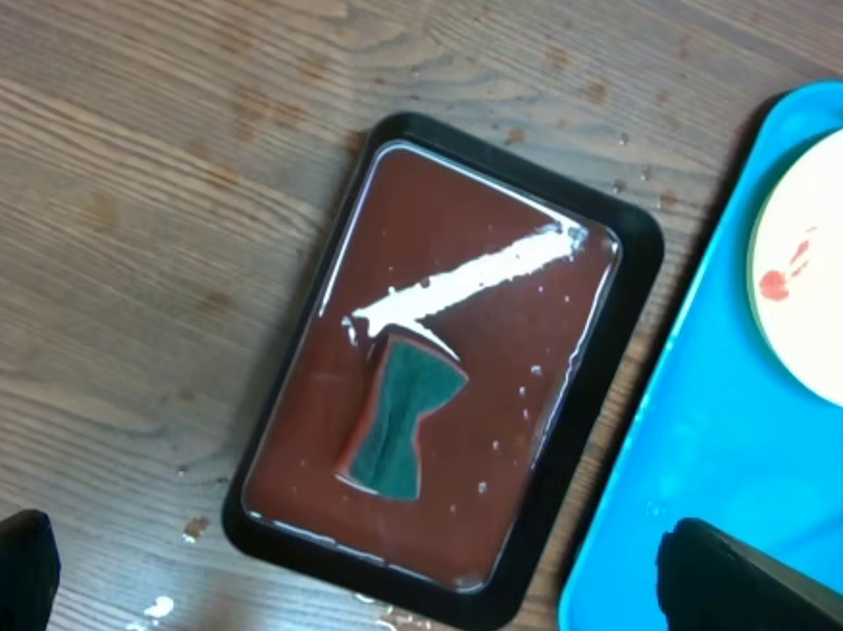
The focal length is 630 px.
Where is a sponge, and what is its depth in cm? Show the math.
Position in the image: (420, 379)
Endpoints: (374, 492), (431, 347)
Span in pixels = sqrt((431 - 374)**2 + (492 - 347)**2) = 156 px
Physical span ~ 9.9 cm
Depth = focal length * physical span / span in pixels = 630 * 9.9 / 156 = 40.0 cm
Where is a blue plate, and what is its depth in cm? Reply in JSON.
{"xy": [834, 485], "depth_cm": 42.1}
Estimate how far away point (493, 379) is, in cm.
39.9
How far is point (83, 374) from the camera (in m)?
0.383
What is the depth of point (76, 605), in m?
0.390
